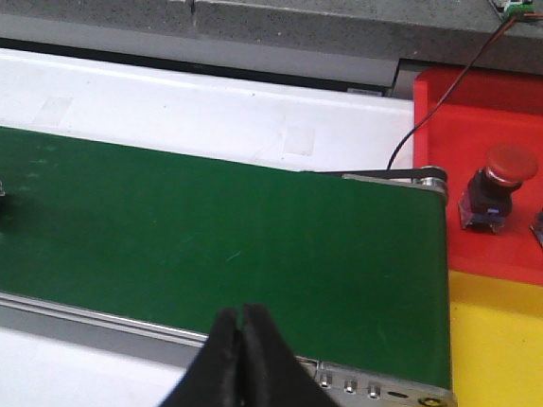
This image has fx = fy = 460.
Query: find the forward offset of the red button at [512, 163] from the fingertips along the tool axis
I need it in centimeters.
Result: 25.5 centimeters or so.
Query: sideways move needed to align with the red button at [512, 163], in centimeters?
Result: Should be 20.5 centimeters to the right.
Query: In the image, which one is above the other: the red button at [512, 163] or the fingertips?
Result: The red button at [512, 163] appears above the fingertips in the image.
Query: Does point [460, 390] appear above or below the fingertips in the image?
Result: Point [460, 390] appears below the fingertips in the image.
